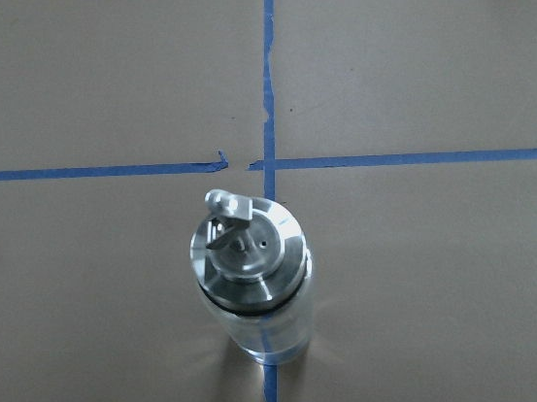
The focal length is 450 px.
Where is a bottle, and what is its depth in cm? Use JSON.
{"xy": [250, 253], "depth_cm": 18.9}
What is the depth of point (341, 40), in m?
0.446
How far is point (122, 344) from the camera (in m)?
0.352
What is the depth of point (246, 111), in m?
0.424
